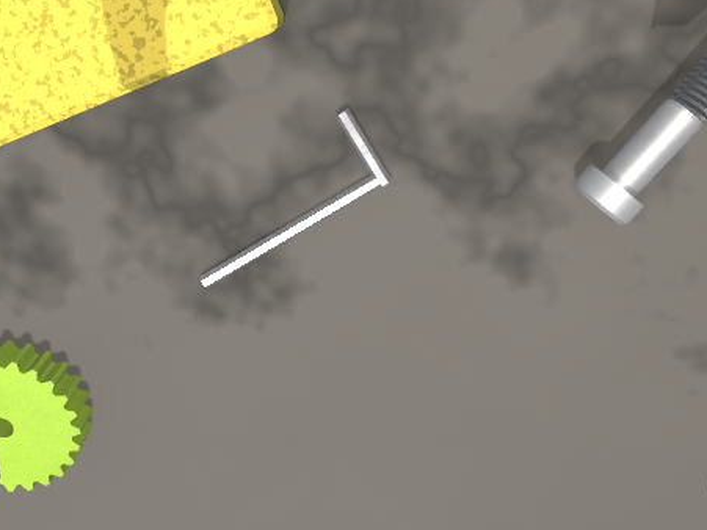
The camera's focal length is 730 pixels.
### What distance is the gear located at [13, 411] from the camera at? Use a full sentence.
The z-distance from the camera to the gear located at [13, 411] is 0.225 meters.

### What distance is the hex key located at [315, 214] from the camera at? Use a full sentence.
The z-distance from the camera to the hex key located at [315, 214] is 0.212 meters.

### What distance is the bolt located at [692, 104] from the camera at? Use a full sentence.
The z-distance from the camera to the bolt located at [692, 104] is 0.193 meters.

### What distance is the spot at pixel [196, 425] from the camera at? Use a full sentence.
The z-distance from the camera to the spot at pixel [196, 425] is 0.243 meters.

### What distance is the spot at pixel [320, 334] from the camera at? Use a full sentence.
The z-distance from the camera to the spot at pixel [320, 334] is 0.231 meters.

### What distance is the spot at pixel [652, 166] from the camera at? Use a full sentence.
The z-distance from the camera to the spot at pixel [652, 166] is 0.197 meters.

